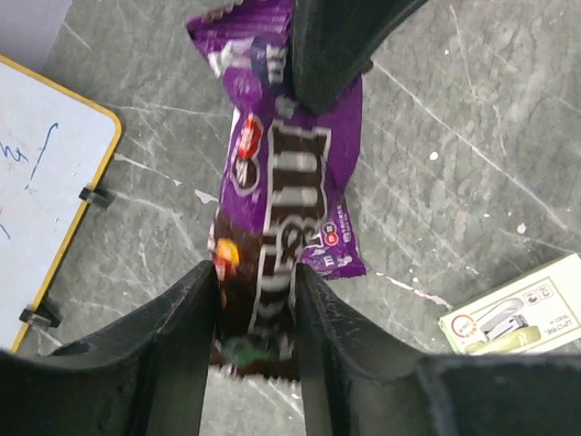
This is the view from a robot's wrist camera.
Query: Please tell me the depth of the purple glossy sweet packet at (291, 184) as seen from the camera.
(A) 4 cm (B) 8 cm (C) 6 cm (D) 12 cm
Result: D
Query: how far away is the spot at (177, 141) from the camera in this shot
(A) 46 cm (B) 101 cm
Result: A
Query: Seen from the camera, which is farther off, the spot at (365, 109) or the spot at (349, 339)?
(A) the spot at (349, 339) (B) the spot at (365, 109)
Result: B
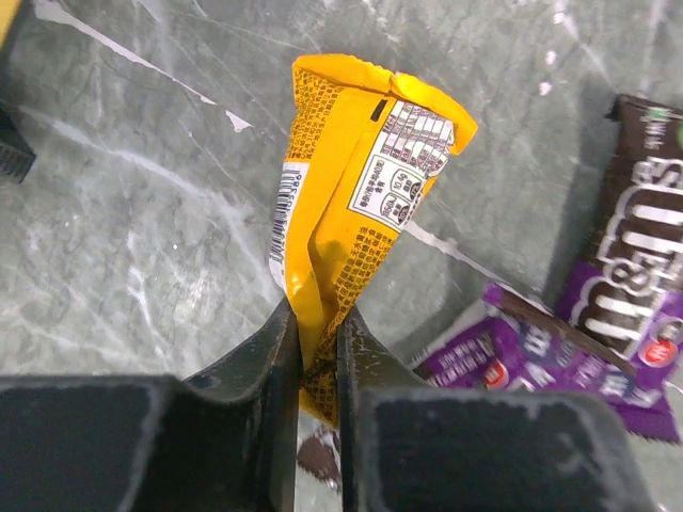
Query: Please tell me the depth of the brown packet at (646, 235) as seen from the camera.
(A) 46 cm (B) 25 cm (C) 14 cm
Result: C
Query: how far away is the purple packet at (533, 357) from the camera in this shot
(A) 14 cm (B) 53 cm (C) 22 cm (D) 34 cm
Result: A
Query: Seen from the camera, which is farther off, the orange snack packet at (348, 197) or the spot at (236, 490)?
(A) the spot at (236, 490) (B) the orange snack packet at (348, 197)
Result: B
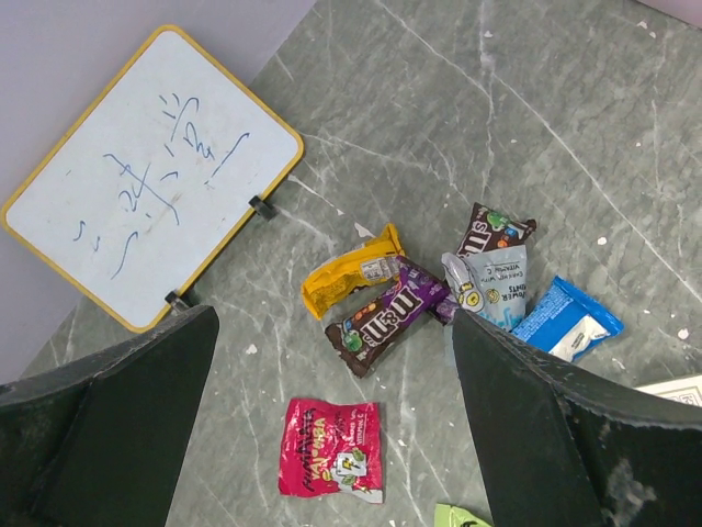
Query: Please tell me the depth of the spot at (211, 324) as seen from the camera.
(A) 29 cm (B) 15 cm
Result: B
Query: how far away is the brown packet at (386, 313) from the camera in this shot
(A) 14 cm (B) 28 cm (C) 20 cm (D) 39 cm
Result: D
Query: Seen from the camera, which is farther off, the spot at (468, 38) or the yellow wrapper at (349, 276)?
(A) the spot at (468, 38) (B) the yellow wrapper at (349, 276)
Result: A
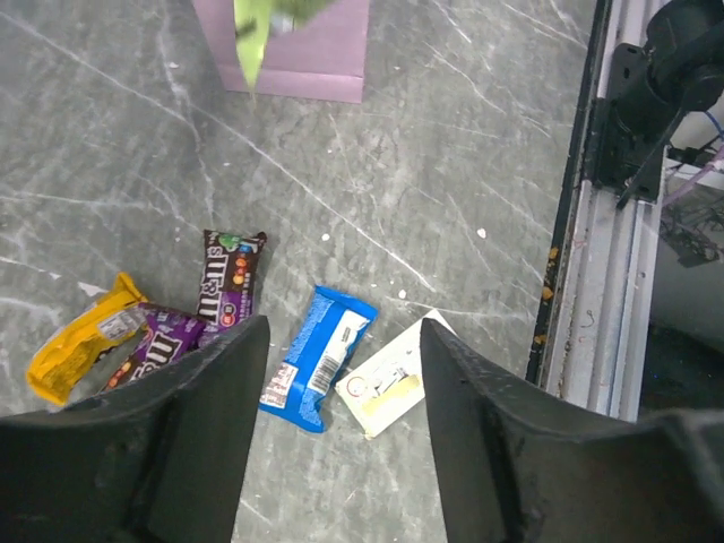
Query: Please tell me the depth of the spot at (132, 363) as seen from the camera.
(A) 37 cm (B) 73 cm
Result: A
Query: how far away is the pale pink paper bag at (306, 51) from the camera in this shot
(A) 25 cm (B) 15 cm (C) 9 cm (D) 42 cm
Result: D
